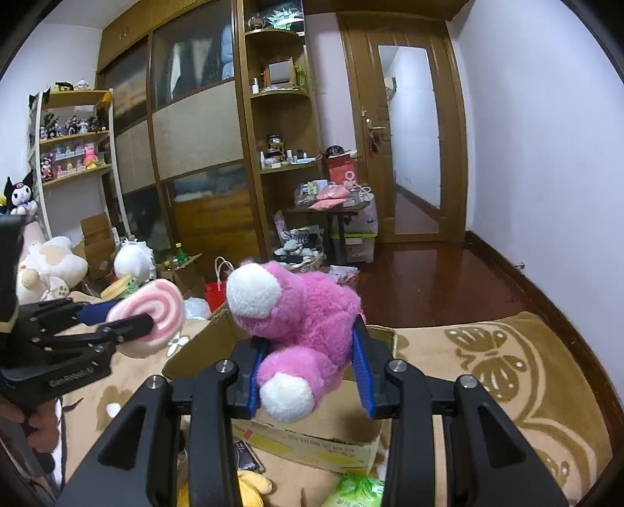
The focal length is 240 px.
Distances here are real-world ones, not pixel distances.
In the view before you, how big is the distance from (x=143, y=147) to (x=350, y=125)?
1479 millimetres

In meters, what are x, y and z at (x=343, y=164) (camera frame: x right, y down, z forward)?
(0.219, -0.638, 1.538)

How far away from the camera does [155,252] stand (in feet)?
5.310

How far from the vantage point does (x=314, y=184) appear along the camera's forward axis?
1.229 m

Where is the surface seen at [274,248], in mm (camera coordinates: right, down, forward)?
(-217, -64, 1416)

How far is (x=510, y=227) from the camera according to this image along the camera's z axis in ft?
3.768

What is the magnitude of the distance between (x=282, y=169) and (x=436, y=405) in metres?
1.257

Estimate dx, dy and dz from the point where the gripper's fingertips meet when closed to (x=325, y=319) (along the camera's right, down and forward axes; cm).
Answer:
(0.5, -1.1, -3.0)

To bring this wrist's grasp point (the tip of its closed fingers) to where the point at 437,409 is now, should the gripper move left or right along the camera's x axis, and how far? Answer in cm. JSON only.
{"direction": "right", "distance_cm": 4.1}

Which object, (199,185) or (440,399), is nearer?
(440,399)

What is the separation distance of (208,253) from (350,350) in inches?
63.06

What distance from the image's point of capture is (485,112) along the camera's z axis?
1129 mm

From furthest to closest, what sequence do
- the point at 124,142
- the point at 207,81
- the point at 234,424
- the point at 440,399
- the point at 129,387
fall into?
the point at 124,142 > the point at 207,81 > the point at 129,387 > the point at 234,424 > the point at 440,399

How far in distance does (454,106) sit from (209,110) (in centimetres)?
174.9

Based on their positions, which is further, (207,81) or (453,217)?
(453,217)

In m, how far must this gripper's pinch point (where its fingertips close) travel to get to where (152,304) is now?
0.139

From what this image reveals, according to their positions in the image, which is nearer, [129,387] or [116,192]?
[129,387]

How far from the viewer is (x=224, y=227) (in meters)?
1.449

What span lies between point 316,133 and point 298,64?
48.3 cm

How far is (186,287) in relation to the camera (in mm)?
1171

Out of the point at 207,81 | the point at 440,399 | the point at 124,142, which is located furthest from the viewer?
the point at 124,142

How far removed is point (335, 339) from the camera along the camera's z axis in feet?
0.315

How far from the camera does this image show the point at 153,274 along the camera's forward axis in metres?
1.033

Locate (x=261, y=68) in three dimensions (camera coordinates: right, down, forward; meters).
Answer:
(-0.301, -1.167, 1.113)

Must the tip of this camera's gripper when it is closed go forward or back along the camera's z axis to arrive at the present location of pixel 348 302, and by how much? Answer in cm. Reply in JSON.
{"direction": "back", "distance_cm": 2.2}

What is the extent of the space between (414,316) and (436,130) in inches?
55.98

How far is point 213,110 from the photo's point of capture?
108.2cm
